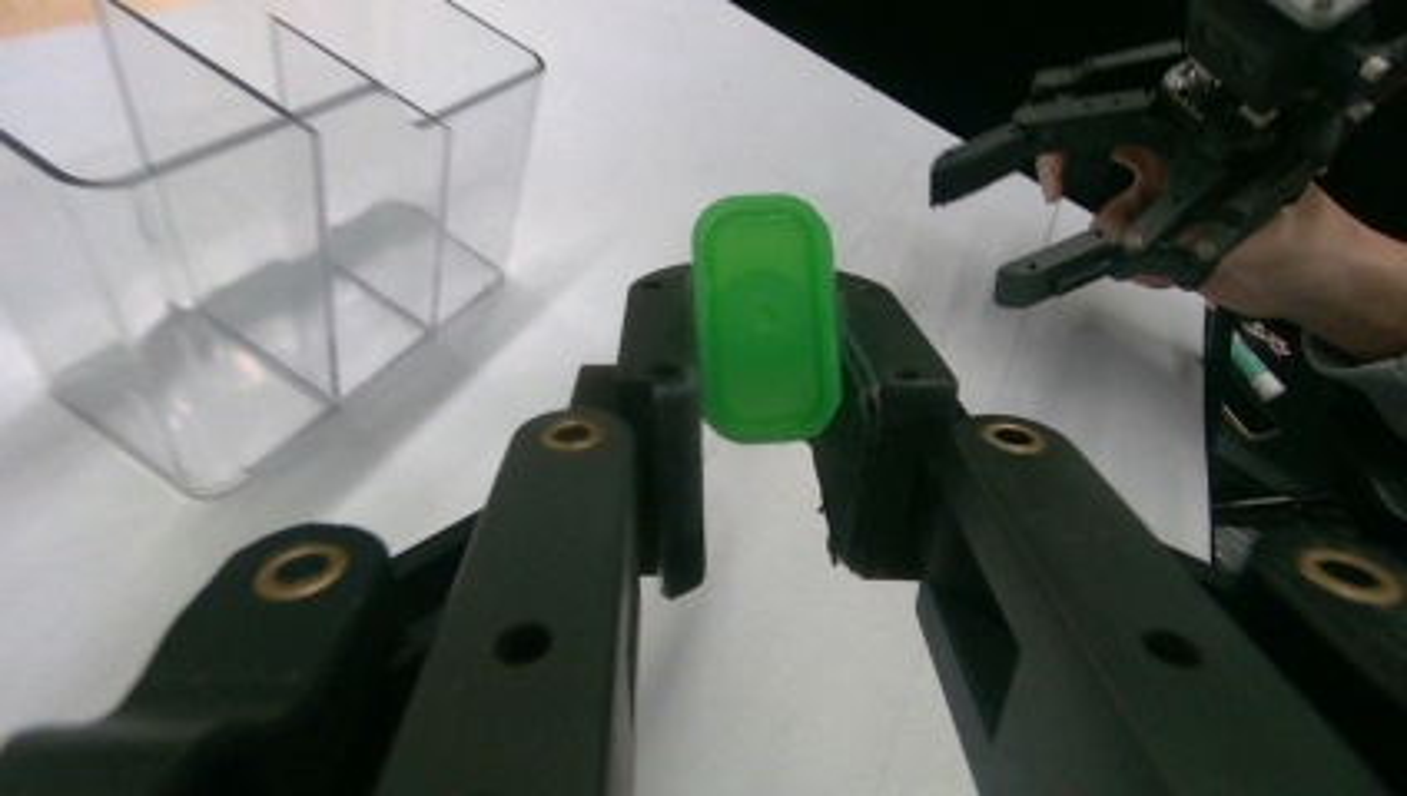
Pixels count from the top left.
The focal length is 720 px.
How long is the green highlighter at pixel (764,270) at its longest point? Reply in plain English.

The span of the green highlighter at pixel (764,270) along its longest direction is 3.0 cm.

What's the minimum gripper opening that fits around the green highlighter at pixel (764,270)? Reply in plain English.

The green highlighter at pixel (764,270) measures 1.8 cm across.

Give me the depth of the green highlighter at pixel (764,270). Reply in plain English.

Seen from the camera, the green highlighter at pixel (764,270) lies at a depth of 9.0 cm.

